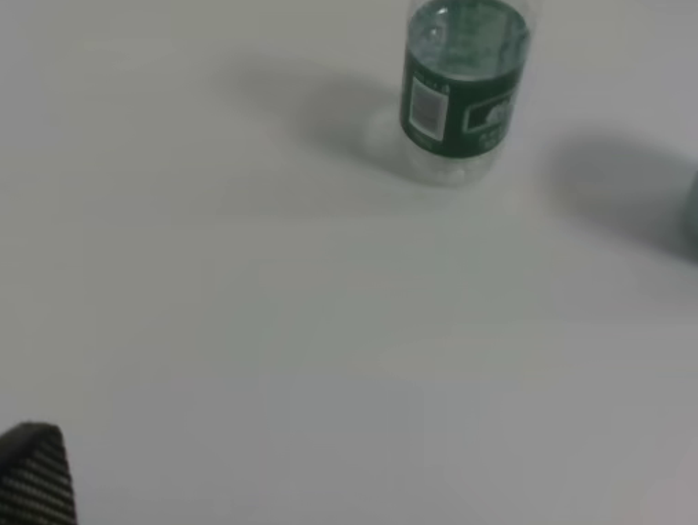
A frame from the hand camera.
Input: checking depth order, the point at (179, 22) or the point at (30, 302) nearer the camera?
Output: the point at (30, 302)
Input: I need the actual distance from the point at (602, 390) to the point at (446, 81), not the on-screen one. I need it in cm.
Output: 14.1 centimeters
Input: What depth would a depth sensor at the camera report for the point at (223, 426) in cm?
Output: 32.6 centimeters
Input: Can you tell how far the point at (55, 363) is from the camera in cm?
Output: 34.2 centimeters
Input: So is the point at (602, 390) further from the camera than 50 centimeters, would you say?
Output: no
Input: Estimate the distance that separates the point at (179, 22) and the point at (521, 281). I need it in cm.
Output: 24.6 centimeters
